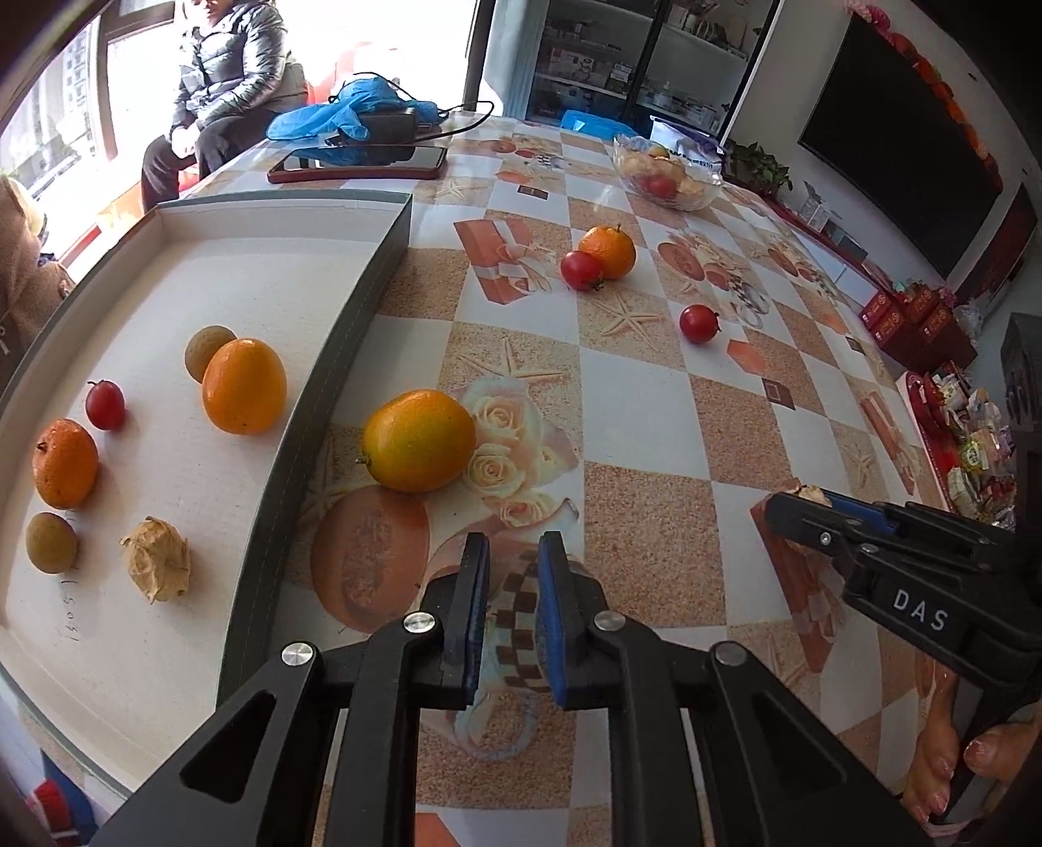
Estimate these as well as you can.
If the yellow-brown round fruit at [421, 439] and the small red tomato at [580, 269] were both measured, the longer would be the yellow-brown round fruit.
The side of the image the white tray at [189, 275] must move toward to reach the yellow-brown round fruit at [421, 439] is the right.
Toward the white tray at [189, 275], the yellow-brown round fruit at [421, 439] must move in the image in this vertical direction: up.
